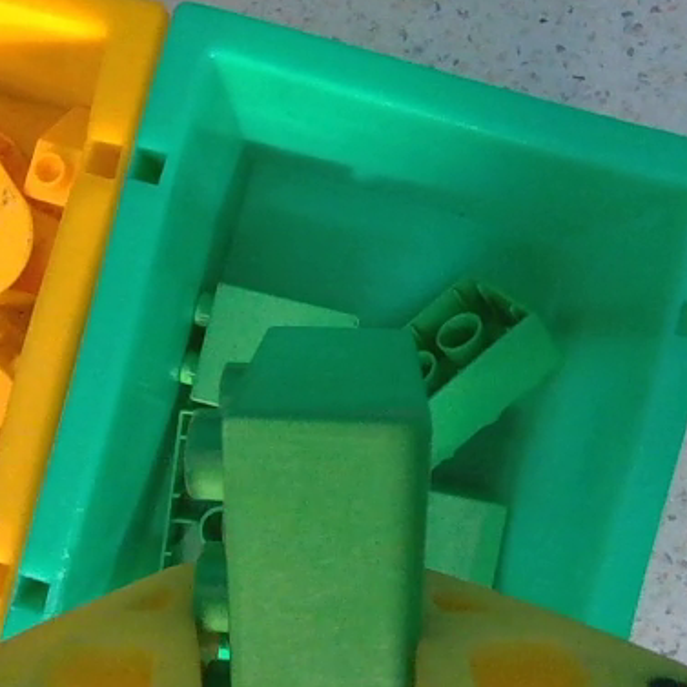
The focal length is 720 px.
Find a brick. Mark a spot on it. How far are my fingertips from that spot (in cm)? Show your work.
Where the fingertips would meet: at (308, 605), depth ≈ 9.3 cm
Brick: at (323, 516), depth ≈ 6.7 cm
Ahead = object depth - fingertip depth = 6.7 - 9.3 = -2.6 cm
Right of the fingertips ≈ 0.1 cm
Down from the fingertips ≈ -1.8 cm
Total distance = sqrt(ahead^2 + right^2 + down^2) = sqrt((-2.6)^2 + 0.1^2 + (-1.8)^2) = 3.2 cm
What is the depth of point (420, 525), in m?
0.068
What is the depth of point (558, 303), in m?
0.200
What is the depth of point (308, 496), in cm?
6.7
